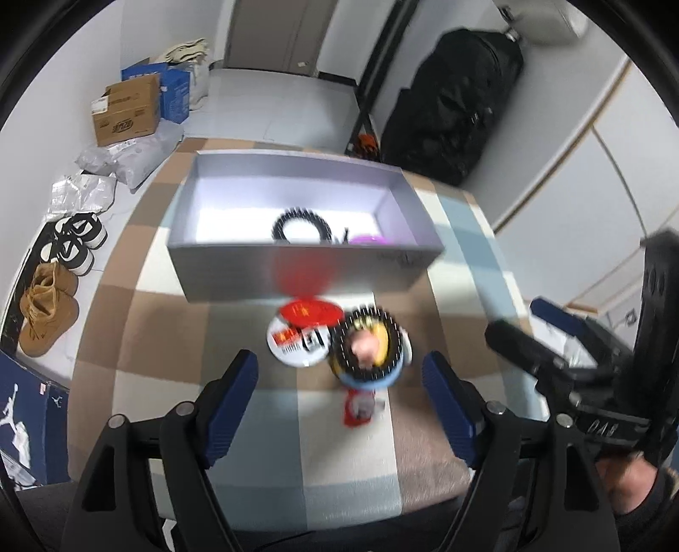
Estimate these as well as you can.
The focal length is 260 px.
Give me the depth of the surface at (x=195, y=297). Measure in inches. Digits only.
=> 6.3
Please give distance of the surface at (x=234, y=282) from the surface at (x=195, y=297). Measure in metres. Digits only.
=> 0.034
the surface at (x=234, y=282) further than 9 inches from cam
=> No.
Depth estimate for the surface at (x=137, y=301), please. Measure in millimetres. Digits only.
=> 149
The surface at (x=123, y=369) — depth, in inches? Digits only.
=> 4.9
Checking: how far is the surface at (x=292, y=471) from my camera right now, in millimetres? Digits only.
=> 128
